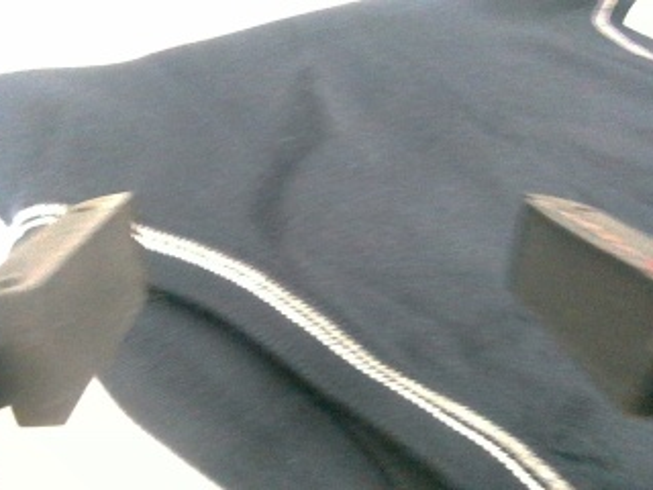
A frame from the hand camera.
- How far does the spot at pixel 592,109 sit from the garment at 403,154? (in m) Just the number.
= 0.148
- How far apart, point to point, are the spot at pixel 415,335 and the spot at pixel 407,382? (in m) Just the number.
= 0.020
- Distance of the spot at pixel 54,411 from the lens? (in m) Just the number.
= 0.066
